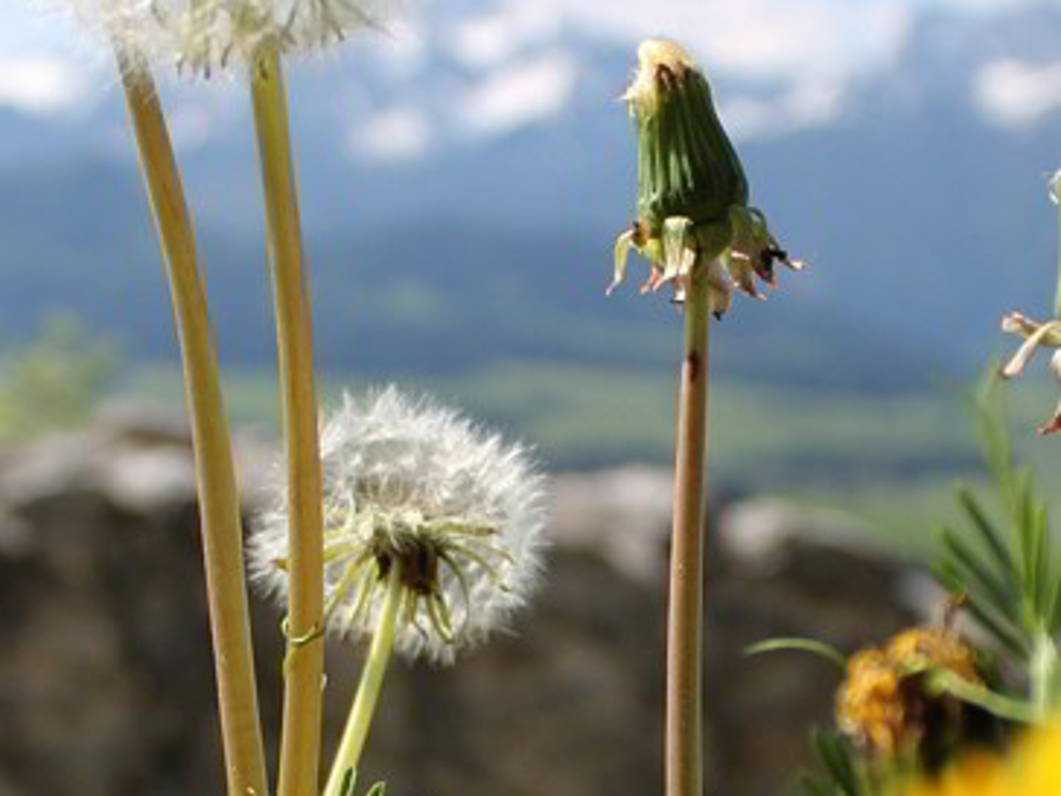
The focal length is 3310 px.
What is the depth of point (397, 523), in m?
0.351
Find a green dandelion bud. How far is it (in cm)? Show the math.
Position in the image: (692, 188)
Endpoints: (651, 42), (724, 313)
Apparent size = sqrt((724 - 651)**2 + (313 - 42)**2) = 281 px
Physical size ~ 2.7 cm
Distance = focal length * physical size / apparent size = 3310 * 2.7 / 281 = 31.8 cm
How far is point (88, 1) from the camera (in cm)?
29.5
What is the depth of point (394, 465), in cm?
36.0
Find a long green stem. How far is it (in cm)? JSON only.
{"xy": [298, 750], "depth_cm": 28.3}
